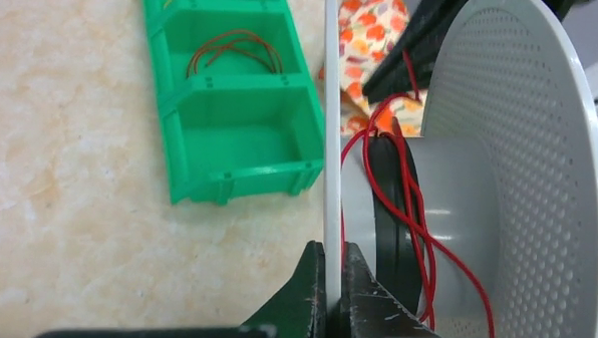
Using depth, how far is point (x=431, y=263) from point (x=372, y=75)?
6.0 in
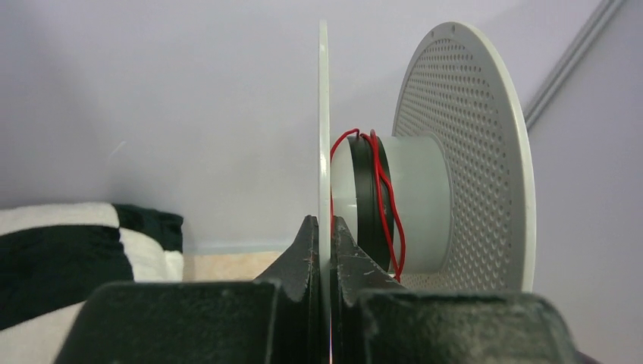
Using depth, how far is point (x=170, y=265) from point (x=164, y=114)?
10.7 in
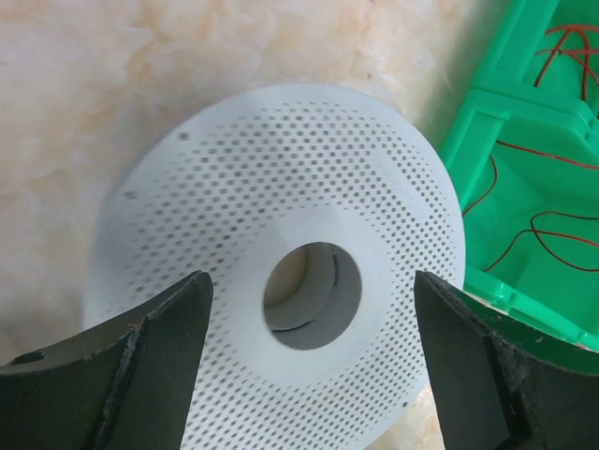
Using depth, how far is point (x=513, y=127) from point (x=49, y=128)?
10.8 in
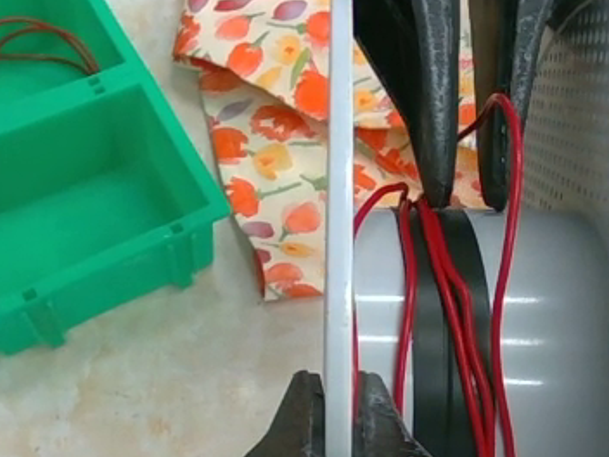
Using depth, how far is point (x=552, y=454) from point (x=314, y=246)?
14.9 in
